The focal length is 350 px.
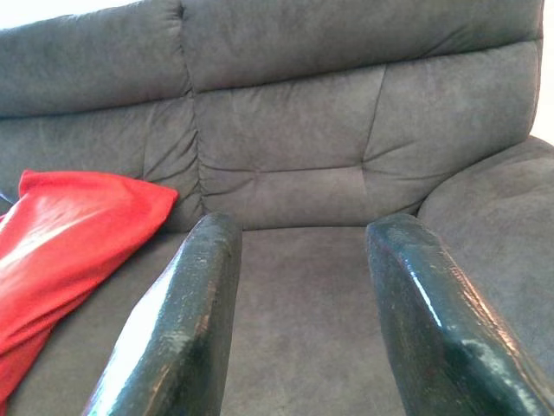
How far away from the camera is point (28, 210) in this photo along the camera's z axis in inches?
30.33

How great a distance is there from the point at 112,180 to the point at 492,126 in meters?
0.793

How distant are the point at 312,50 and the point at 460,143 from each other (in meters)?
0.330

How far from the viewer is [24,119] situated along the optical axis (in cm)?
89.2

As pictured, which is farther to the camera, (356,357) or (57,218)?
(57,218)

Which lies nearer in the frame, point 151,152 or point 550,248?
point 550,248

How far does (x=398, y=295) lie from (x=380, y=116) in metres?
0.656

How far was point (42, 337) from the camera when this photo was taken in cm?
54.9

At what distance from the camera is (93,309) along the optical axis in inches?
24.05

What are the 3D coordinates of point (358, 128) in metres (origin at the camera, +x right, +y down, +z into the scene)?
(0.158, -0.155, 0.690)

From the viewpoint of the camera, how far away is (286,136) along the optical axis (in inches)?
28.58

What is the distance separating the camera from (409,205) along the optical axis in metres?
0.692

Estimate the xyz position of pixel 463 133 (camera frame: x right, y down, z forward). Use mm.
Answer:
(342, -137, 641)

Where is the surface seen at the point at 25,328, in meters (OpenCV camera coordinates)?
(-0.385, 0.185, 0.527)

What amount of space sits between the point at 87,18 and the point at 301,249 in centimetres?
70.5

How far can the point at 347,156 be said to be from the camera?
706 millimetres

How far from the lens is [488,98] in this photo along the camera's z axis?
0.626 metres

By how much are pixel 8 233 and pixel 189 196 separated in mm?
364

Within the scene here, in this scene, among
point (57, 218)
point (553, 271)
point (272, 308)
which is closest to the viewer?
point (553, 271)

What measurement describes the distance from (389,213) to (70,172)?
2.420ft

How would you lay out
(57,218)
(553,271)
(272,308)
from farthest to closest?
(57,218) > (272,308) > (553,271)

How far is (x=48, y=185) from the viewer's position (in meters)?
0.830

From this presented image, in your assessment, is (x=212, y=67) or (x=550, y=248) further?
(x=212, y=67)
